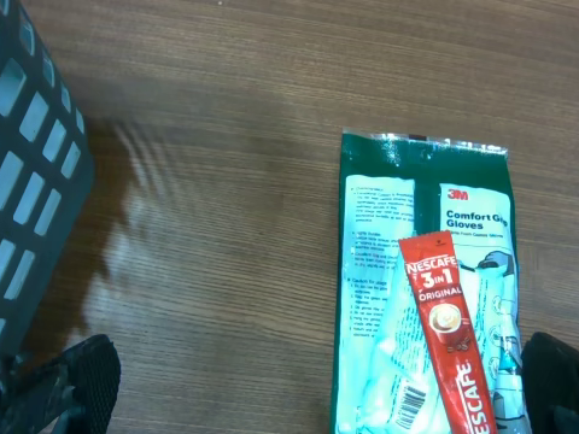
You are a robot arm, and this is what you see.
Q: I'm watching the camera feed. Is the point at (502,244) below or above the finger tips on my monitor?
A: Above
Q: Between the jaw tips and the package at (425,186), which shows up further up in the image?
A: The package at (425,186)
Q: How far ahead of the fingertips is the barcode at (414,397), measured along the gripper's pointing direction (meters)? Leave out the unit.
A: 0.083
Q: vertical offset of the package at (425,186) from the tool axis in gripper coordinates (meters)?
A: 0.035 down
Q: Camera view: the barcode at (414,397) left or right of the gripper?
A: right
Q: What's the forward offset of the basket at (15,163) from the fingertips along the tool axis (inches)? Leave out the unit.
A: 4.0
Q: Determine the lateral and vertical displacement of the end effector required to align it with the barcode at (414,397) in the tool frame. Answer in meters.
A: 0.052 right and 0.116 down
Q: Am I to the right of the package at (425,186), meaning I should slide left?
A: No
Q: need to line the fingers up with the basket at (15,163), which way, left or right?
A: left
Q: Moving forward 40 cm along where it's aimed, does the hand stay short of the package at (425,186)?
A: No
